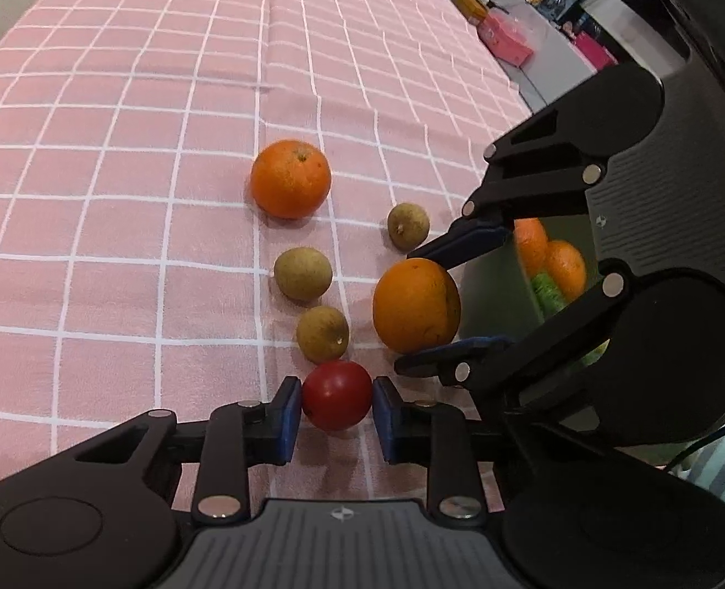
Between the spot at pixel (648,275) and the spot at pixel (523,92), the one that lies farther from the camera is the spot at pixel (523,92).
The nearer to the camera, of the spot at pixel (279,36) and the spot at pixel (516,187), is the spot at pixel (516,187).
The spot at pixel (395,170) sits 28.1 cm from the camera.
